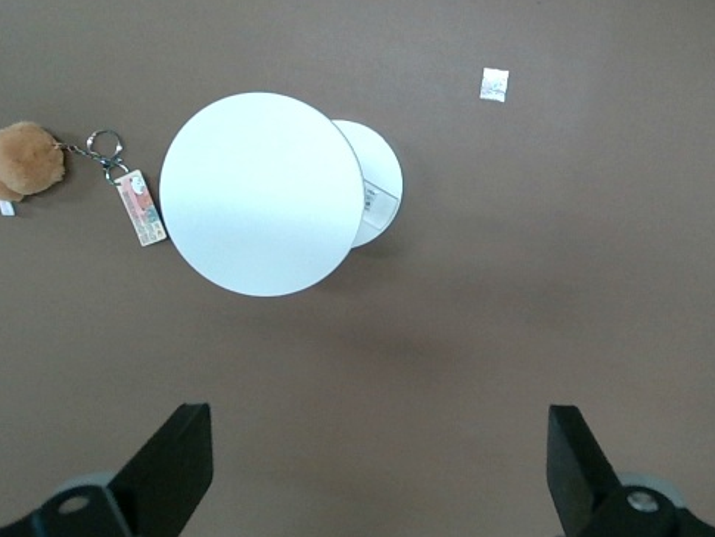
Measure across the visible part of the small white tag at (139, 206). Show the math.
Actual size ≈ 6.9 cm
Edges: (126, 174), (155, 242)
Size in pixels = √((155 - 126)² + (242 - 174)²) = 74 px
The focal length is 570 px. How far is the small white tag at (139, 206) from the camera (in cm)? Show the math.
Distance = focal length × actual size / size in pixels = 570 × 6.9 / 74 = 53.1 cm
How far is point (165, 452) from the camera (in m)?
0.125
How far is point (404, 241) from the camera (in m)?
0.558
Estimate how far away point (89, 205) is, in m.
0.538
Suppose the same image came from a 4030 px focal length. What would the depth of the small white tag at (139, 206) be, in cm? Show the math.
Distance = focal length × actual size / size in pixels = 4030 × 6.9 / 74 = 375.8 cm
